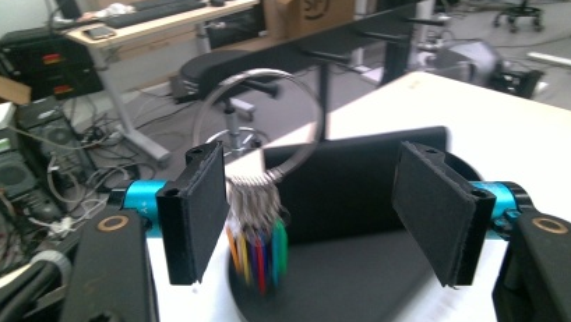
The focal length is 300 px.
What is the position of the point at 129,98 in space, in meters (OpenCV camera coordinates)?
(-1.105, -0.444, 2.112)

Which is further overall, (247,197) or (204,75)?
(247,197)

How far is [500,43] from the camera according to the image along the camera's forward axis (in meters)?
2.43

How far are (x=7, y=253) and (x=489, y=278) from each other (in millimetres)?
1502

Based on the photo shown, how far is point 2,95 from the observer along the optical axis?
173.2cm

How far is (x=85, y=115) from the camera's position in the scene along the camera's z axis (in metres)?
1.91

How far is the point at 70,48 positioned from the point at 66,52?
0.04 metres

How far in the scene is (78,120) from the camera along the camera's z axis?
188.4 cm

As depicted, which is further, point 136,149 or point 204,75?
point 136,149

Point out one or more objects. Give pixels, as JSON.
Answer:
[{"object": "metal ring", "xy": [260, 121]}]

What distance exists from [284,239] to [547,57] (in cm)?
268.1

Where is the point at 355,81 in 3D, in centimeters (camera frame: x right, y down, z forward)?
(47.1, -53.9, 204.6)

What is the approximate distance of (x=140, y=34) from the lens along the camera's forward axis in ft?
3.64

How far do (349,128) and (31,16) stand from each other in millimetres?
2574

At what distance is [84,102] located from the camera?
6.819 ft

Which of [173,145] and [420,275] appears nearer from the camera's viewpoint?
[420,275]

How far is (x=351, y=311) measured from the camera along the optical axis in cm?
25.2

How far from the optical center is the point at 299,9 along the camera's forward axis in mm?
2212
